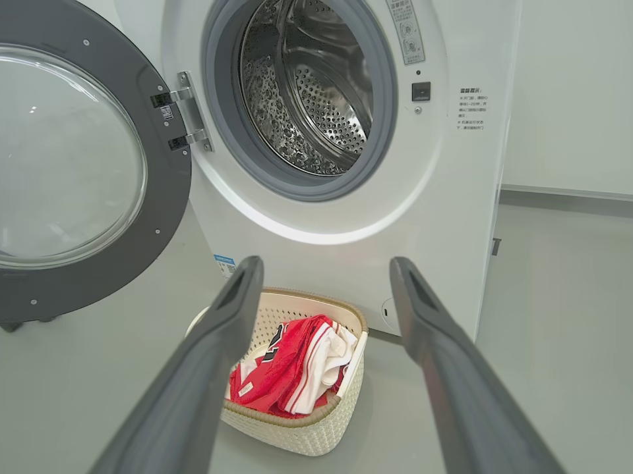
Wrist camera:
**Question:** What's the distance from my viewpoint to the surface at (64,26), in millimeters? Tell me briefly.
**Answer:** The estimated depth of the surface at (64,26) from the camera is 410 mm.

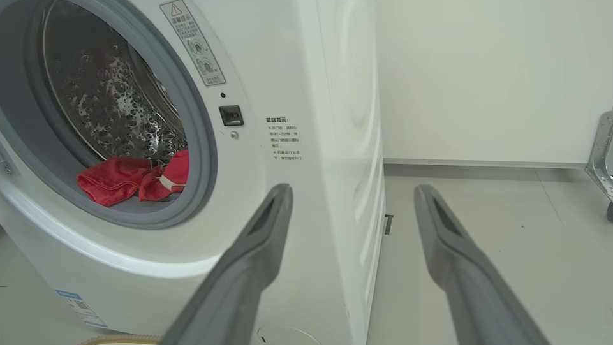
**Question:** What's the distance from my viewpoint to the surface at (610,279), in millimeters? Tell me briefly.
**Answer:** The estimated depth of the surface at (610,279) from the camera is 582 mm.

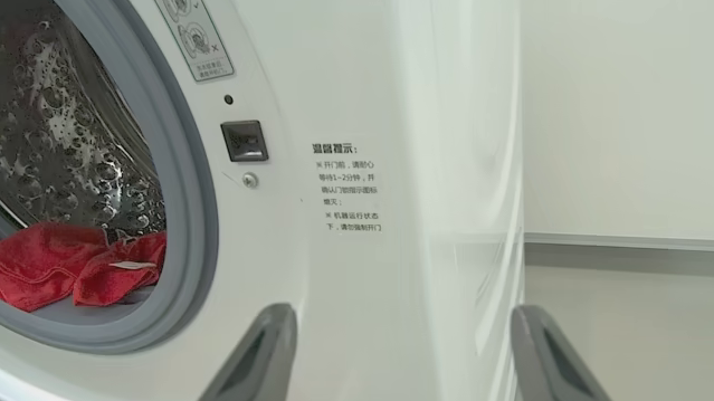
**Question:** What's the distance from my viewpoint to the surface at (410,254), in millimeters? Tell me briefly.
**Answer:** The estimated depth of the surface at (410,254) from the camera is 281 mm.

